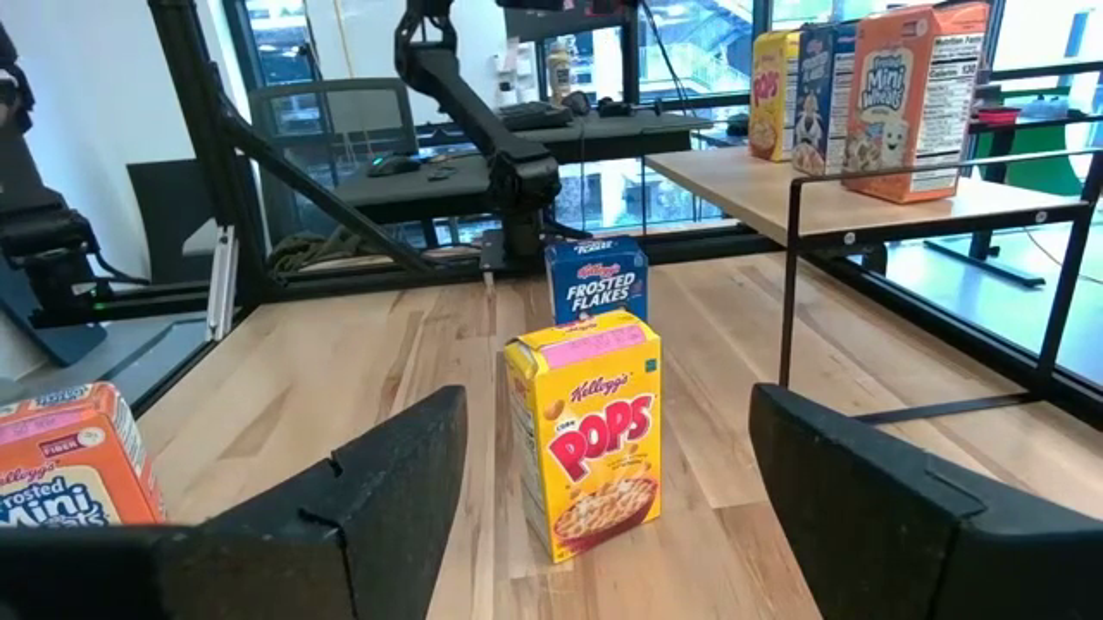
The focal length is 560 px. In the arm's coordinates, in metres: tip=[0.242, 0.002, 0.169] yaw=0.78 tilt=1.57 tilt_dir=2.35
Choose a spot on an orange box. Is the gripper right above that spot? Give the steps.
Orange box: pixel (78, 481)
Going straight down, the gripper lands: below the image
Error right in the image ≈ -0.244 m
Error up in the image ≈ 0.117 m
Image right, in the arm's axes = (cos(yaw), sin(yaw)) = (cos(0.78), sin(0.78)) = (0.711, 0.703)
Image up, in the arm's axes = (-sin(yaw), cos(yaw)) = (-0.703, 0.711)
Move = error right × image right + error up × image up = -0.244 × (0.711, 0.703) + 0.117 × (-0.703, 0.711) = (-0.256, -0.088) m
New position = tip + move = (0.242, 0.002) + (-0.256, -0.088) = (-0.014, -0.086) m
Distance to move = √((-0.256)² + (-0.088)²) = 0.271 m
Lined up (within 0.02 m)? 0.271 ≥ 0.02, so no
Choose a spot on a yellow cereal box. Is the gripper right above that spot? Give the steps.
Yellow cereal box: pixel (583, 364)
Going straight down, the gripper lands: below the image
Error right in the image ≈ -0.005 m
Error up in the image ≈ 0.150 m
Image right, in the arm's axes = (cos(yaw), sin(yaw)) = (cos(0.78), sin(0.78)) = (0.711, 0.703)
Image up, in the arm's axes = (-sin(yaw), cos(yaw)) = (-0.703, 0.711)
Move = error right × image right + error up × image up = -0.005 × (0.711, 0.703) + 0.150 × (-0.703, 0.711) = (-0.109, 0.103) m
New position = tip + move = (0.242, 0.002) + (-0.109, 0.103) = (0.133, 0.105) m
Distance to move = √((-0.109)² + 0.103²) = 0.150 m
Lined up (within 0.02 m)? 0.150 ≥ 0.02, so no
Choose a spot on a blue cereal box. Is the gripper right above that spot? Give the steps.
Blue cereal box: pixel (595, 267)
Going straight down, the gripper lands: below the image
Error right in the image ≈ 0.010 m
Error up in the image ≈ 0.313 m
Image right, in the arm's axes = (cos(yaw), sin(yaw)) = (cos(0.78), sin(0.78)) = (0.711, 0.703)
Image up, in the arm's axes = (-sin(yaw), cos(yaw)) = (-0.703, 0.711)
Move = error right × image right + error up × image up = 0.010 × (0.711, 0.703) + 0.313 × (-0.703, 0.711) = (-0.213, 0.230) m
New position = tip + move = (0.242, 0.002) + (-0.213, 0.230) = (0.029, 0.232) m
Distance to move = √((-0.213)² + 0.230²) = 0.313 m
Lined up (within 0.02 m)? 0.313 ≥ 0.02, so no
